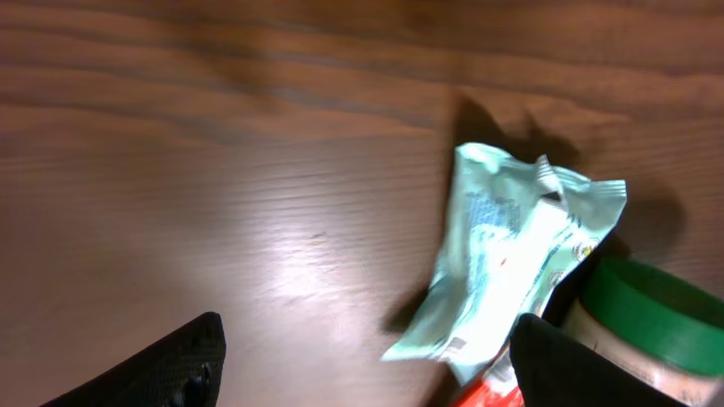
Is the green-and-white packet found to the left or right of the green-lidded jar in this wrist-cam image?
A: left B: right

A

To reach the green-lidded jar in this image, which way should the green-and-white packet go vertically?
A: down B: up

A

